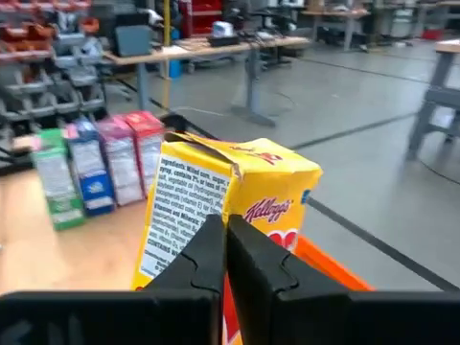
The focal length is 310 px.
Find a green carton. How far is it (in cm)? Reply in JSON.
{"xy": [49, 154], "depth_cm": 37.3}
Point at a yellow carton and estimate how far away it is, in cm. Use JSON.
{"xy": [249, 178], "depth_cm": 11.1}
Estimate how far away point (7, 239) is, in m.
0.419
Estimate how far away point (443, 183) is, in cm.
204.5
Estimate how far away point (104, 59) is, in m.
2.099
